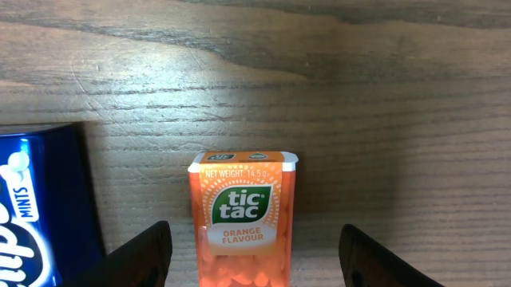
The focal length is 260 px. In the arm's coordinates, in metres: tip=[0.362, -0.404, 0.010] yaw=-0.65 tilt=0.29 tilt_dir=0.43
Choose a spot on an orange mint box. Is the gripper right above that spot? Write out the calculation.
Orange mint box: at (242, 182)
Going straight down, the gripper lands at: (250, 239)
Offset right in the image ≈ -0.003 m
Offset up in the image ≈ 0.023 m
Image right, in the arm's axes = (cos(yaw), sin(yaw)) = (cos(-0.65), sin(-0.65)) = (0.796, -0.605)
Image up, in the arm's axes = (-sin(yaw), cos(yaw)) = (0.605, 0.796)
Move = offset right × image right + offset up × image up = -0.003 × (0.796, -0.605) + 0.023 × (0.605, 0.796) = (0.012, 0.020) m
Target = tip + move = (0.362, -0.404) + (0.012, 0.020) = (0.374, -0.384) m
Length of the move = √(0.012² + 0.020²) = 0.023 m
Lined up (within 0.02 m)? 0.023 ≥ 0.02, so no
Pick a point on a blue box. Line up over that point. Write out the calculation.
Blue box: at (50, 234)
Going straight down, the gripper lands at: (250, 239)
Offset right in the image ≈ -0.067 m
Offset up in the image ≈ 0.008 m
Image right, in the arm's axes = (cos(yaw), sin(yaw)) = (cos(-0.65), sin(-0.65)) = (0.796, -0.605)
Image up, in the arm's axes = (-sin(yaw), cos(yaw)) = (0.605, 0.796)
Move = offset right × image right + offset up × image up = -0.067 × (0.796, -0.605) + 0.008 × (0.605, 0.796) = (-0.048, 0.047) m
Target = tip + move = (0.362, -0.404) + (-0.048, 0.047) = (0.314, -0.357) m
Length of the move = √((-0.048)² + 0.047²) = 0.067 m
Lined up before moving (within 0.02 m)? 0.067 ≥ 0.02, so no
